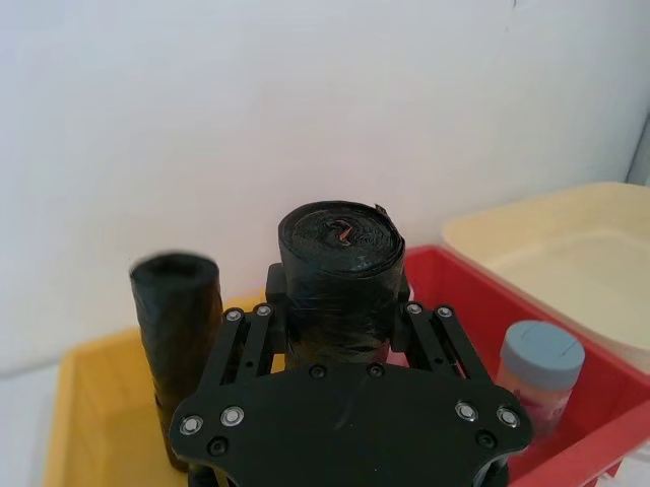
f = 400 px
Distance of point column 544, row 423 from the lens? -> It's about 29.9 cm away.
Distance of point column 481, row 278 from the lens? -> It's about 41.1 cm away.
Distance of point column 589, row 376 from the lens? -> It's about 30.6 cm away.
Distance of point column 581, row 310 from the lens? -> It's about 49.8 cm away.
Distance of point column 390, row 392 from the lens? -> It's about 11.1 cm away.
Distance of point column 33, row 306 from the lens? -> It's about 36.7 cm away.
